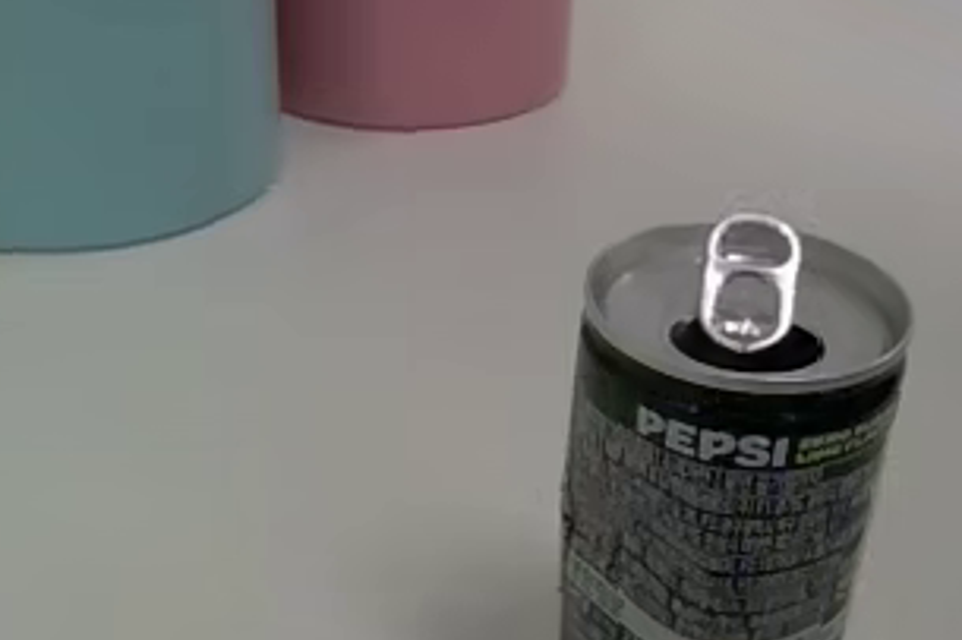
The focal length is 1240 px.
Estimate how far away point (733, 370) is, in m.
0.187
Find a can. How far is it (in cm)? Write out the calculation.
Pixel: (723, 562)
Opposite edges: (563, 501), (863, 544)
Span in pixels = √((863 − 563)² + (544 − 501)²) = 303 px
True span ≈ 5.1 cm
Depth = focal length × true span / span in pixels = 1240 × 5.1 / 303 = 20.9 cm
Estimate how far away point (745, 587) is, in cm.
19.6
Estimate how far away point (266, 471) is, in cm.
32.8
